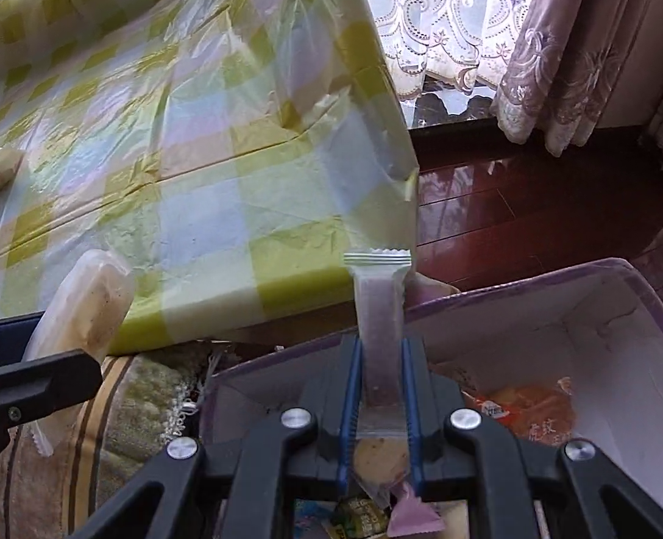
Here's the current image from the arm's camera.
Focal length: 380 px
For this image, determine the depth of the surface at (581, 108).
Looks like 0.793 m.
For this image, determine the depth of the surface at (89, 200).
Looks like 0.252 m.
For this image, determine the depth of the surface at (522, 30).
Looks like 0.743 m.
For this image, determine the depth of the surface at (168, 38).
Looks like 0.382 m.
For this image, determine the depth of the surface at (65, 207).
Looks like 0.252 m.
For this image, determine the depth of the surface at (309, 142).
Looks like 0.249 m.
